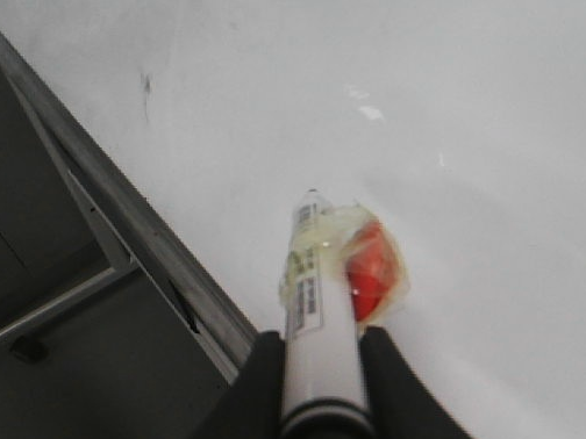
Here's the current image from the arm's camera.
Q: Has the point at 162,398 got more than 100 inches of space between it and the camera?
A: No.
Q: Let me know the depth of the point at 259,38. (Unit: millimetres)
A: About 290 millimetres.
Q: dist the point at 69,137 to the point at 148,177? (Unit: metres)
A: About 0.088 metres.
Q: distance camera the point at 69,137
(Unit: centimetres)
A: About 39.6 centimetres.
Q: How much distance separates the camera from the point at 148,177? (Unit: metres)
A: About 0.344 metres.
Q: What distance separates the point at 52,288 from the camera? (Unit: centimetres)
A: About 133.5 centimetres.
